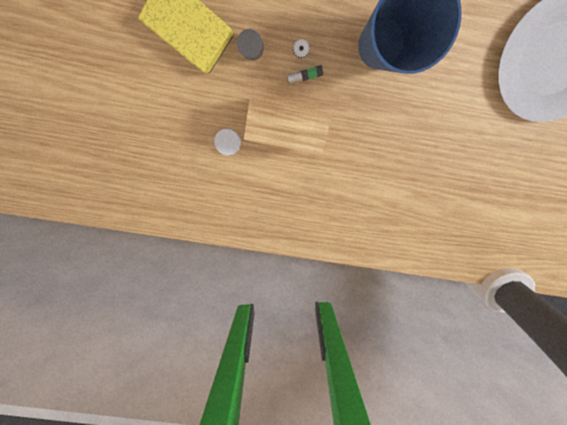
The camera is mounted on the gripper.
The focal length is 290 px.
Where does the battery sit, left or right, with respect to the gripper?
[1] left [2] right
2

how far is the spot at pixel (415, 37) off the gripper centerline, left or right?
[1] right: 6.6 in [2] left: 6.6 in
1

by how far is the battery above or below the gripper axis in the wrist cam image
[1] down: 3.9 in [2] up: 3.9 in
2

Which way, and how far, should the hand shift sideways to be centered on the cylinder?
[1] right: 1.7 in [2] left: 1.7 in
2

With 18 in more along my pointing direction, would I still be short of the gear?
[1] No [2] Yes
1

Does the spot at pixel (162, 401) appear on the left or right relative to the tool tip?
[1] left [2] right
1

